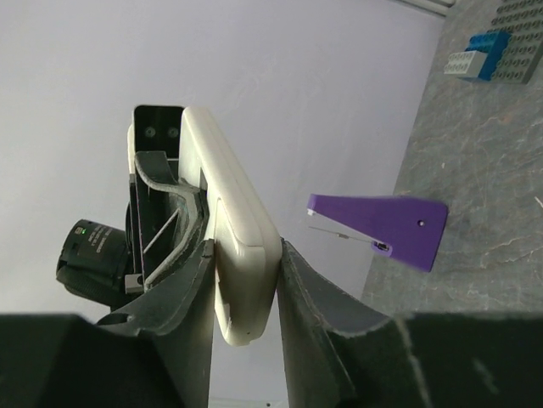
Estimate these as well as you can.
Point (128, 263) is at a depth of 299 mm.
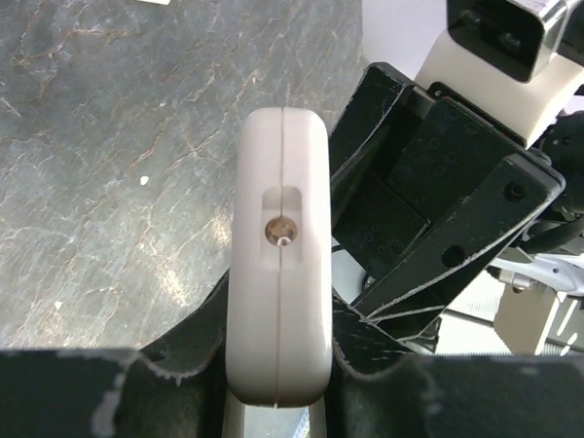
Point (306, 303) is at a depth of 67 mm.
